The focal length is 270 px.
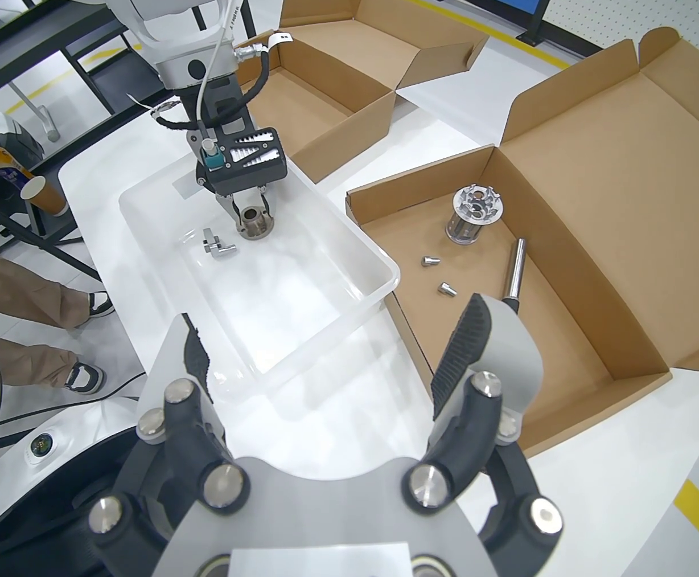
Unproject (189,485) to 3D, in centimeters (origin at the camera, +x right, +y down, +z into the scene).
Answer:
(-3.6, 4.5, 6.1)

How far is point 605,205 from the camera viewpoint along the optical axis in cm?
28.9

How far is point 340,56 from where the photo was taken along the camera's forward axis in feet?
1.512

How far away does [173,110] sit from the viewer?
0.508 metres

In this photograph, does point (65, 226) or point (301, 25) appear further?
point (65, 226)

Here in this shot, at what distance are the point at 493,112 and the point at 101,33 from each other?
5.937 feet

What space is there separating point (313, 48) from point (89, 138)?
0.874 metres

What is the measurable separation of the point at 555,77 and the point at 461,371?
1.261ft

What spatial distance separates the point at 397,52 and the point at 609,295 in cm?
51.7

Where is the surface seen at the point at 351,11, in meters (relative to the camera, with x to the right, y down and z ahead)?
(0.005, -0.566, 0.536)

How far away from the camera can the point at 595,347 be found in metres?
0.311

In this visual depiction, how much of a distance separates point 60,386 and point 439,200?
125.4cm

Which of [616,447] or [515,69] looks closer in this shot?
[616,447]

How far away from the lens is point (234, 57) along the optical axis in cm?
24.7

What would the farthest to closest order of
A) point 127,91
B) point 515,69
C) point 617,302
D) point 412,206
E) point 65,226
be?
point 127,91 → point 515,69 → point 65,226 → point 412,206 → point 617,302

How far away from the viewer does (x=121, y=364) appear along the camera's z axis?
36.57 inches

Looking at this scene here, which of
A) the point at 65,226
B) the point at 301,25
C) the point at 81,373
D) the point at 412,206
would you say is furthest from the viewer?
the point at 81,373

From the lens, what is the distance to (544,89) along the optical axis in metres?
0.298

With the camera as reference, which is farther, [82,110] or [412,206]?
[82,110]

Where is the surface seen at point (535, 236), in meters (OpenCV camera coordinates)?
(0.229, -0.061, 0.340)

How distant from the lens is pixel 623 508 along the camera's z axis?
26.0cm

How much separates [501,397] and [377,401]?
0.825 ft

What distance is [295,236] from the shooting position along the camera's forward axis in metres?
0.393
